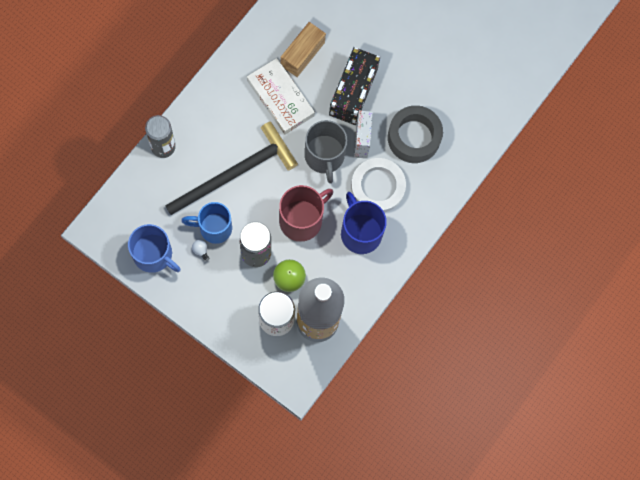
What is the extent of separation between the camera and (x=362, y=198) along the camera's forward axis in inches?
108.57

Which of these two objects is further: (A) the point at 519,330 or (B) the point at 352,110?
(A) the point at 519,330

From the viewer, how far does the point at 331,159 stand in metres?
2.698

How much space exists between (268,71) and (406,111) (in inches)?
12.22

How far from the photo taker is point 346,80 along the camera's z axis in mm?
2762

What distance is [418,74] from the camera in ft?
9.362

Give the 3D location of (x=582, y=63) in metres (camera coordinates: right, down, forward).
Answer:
(0.742, -0.499, 3.690)

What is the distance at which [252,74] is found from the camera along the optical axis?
9.221 ft

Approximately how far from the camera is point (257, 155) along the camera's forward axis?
109.08 inches

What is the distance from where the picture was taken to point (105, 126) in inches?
141.61

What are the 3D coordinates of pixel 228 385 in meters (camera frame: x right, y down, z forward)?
(-0.241, 0.384, 3.440)

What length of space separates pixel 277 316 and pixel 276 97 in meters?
0.499

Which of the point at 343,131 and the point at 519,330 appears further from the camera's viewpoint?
the point at 519,330

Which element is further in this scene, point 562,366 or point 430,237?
point 562,366

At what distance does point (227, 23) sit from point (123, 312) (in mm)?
870

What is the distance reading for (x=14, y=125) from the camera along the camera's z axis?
3589mm

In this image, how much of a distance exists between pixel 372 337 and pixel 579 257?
0.610 m
